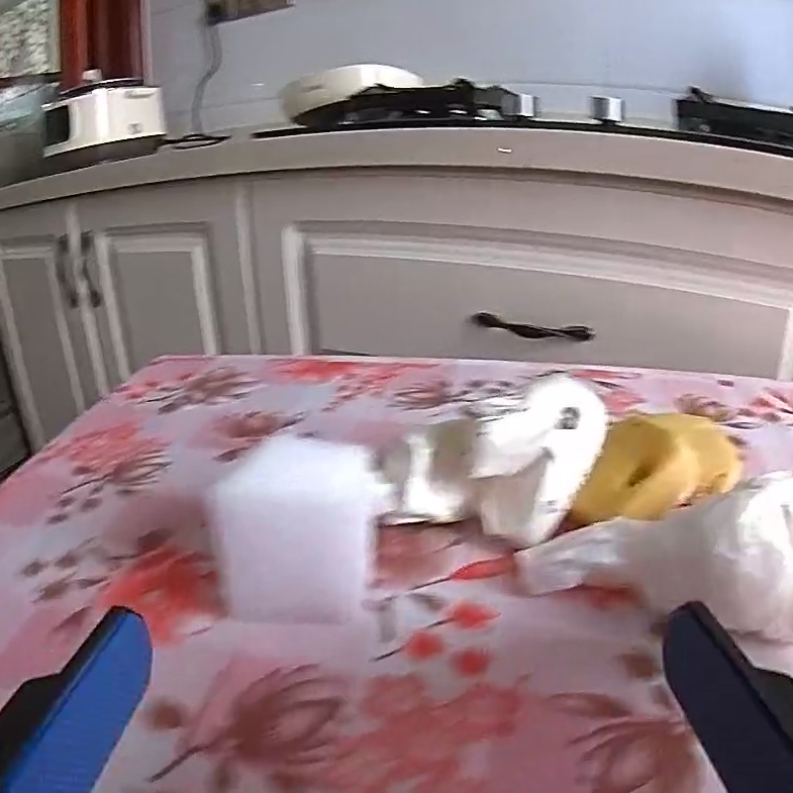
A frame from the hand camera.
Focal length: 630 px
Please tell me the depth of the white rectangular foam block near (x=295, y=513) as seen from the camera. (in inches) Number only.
9.4

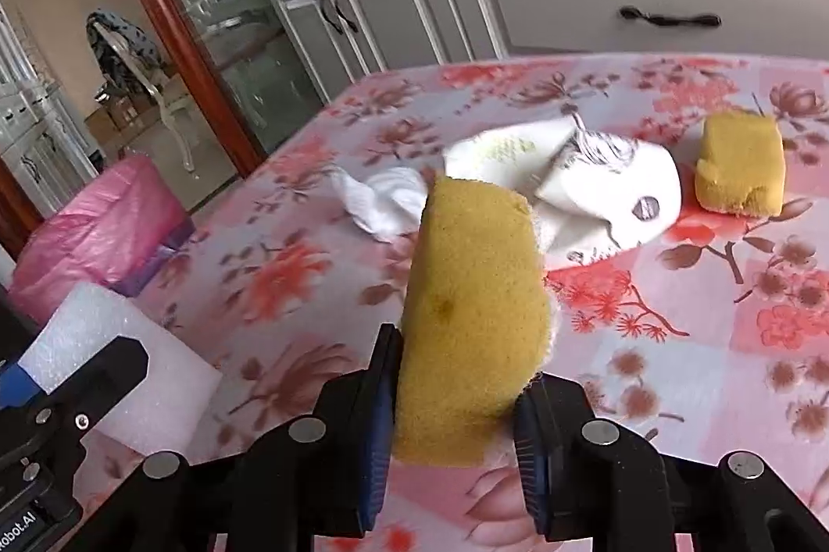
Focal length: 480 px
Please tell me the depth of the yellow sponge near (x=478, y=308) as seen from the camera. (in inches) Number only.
3.8

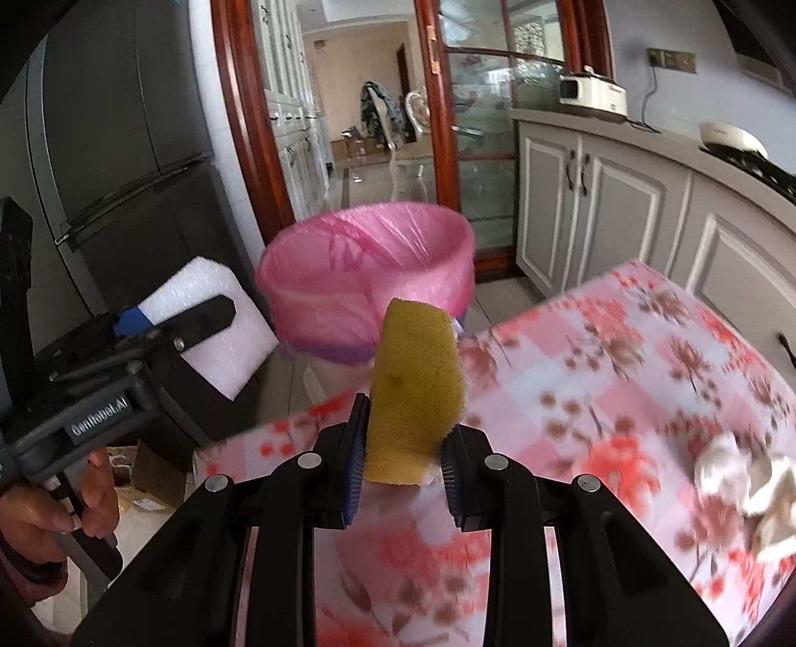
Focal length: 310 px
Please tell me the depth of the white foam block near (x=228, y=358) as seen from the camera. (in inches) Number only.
5.7

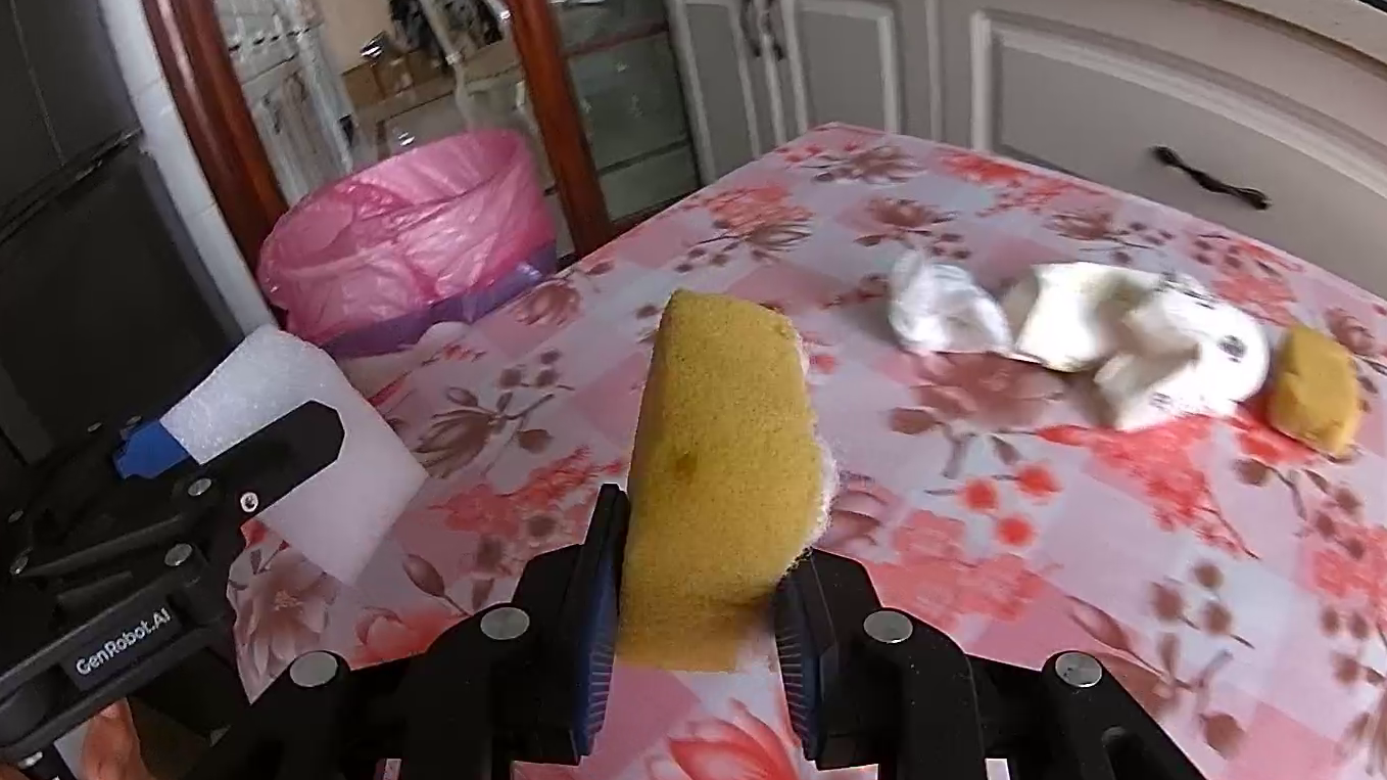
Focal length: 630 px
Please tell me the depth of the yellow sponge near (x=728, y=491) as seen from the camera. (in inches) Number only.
3.7

